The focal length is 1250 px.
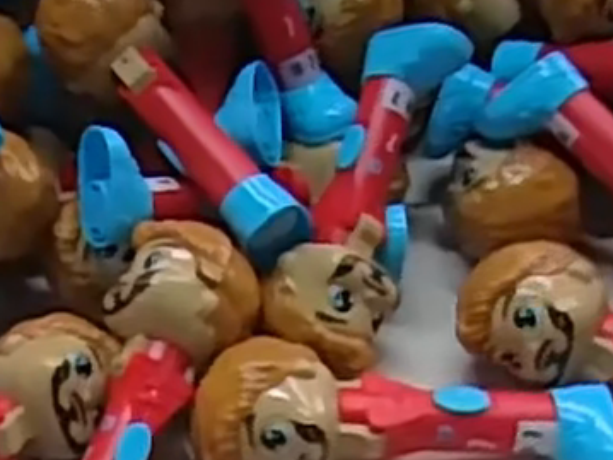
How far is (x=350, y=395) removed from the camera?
380 millimetres

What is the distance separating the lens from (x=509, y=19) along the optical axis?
0.485 meters

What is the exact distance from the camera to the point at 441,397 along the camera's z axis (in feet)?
1.250

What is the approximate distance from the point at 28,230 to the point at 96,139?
4.1 centimetres

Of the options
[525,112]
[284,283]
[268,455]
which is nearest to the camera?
[268,455]

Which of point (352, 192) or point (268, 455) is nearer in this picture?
point (268, 455)

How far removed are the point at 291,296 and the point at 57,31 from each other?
12.2 centimetres

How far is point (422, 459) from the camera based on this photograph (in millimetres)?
386

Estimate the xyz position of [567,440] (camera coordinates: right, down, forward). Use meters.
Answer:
(0.077, 0.062, 0.378)

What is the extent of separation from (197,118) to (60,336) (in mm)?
87

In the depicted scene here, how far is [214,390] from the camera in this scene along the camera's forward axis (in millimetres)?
372

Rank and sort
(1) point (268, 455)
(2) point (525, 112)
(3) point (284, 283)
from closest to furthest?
(1) point (268, 455) → (3) point (284, 283) → (2) point (525, 112)

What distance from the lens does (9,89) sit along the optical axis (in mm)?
430

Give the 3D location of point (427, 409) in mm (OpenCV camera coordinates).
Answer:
(36, 54, 378)

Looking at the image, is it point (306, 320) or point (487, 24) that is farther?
point (487, 24)

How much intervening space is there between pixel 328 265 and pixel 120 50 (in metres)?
0.104

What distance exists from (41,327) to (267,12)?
14.1cm

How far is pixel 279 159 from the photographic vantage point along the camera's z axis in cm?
43.7

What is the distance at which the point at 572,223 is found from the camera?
43.7cm

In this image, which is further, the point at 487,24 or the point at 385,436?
the point at 487,24

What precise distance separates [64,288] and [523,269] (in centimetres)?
15.2

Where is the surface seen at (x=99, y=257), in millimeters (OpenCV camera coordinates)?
(-70, 9, 421)

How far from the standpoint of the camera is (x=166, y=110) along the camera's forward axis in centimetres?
42.0
